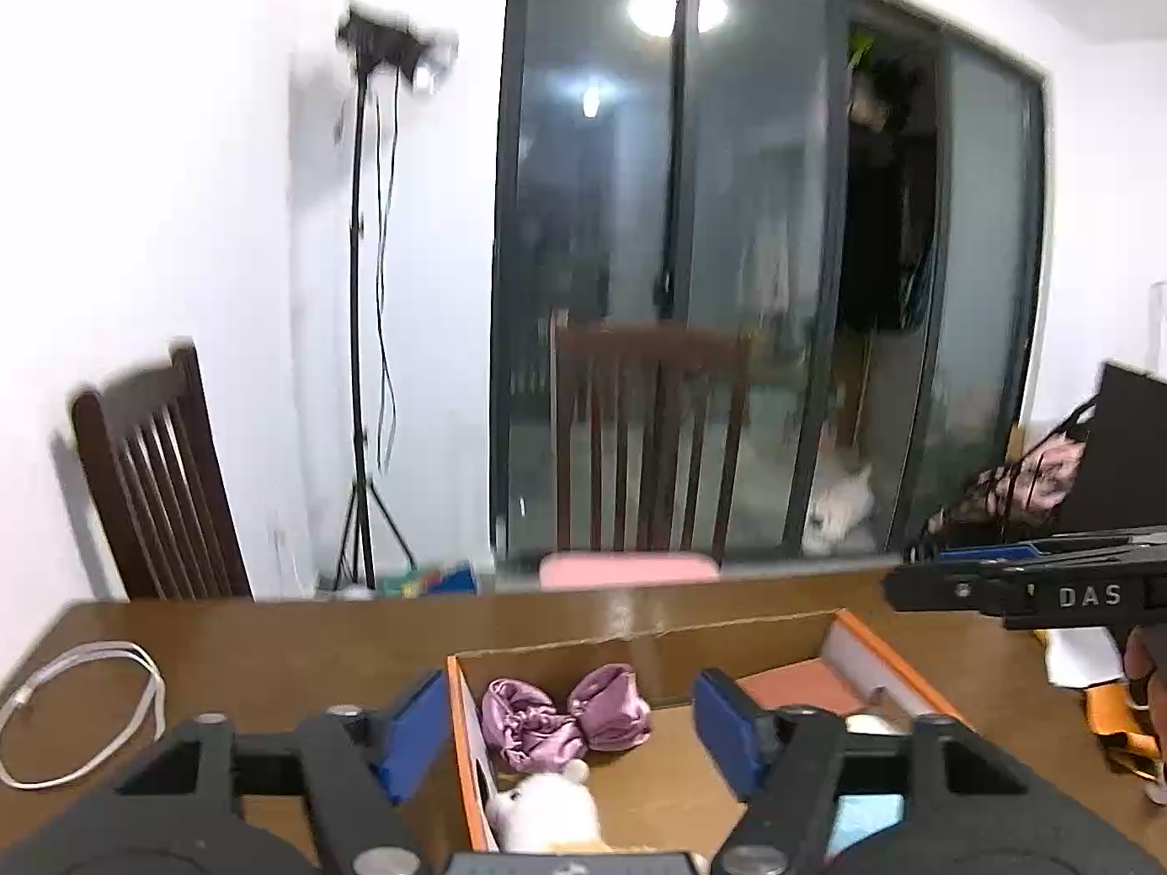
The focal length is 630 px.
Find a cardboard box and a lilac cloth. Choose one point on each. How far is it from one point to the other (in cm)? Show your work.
Cardboard box: pixel (662, 795), depth: about 40.6 cm
Lilac cloth: pixel (606, 703), depth: about 42.1 cm
Gap in the image plane: about 7.5 cm
Depth gap = 42.1 - 40.6 = 1.5 cm
Distance = sqrt(gap in the image plane^2 + depth gap^2) = sqrt(7.5^2 + 1.5^2) = 7.6 cm
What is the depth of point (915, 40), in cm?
171.8
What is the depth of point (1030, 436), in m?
2.194
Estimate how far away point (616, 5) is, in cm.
151.8
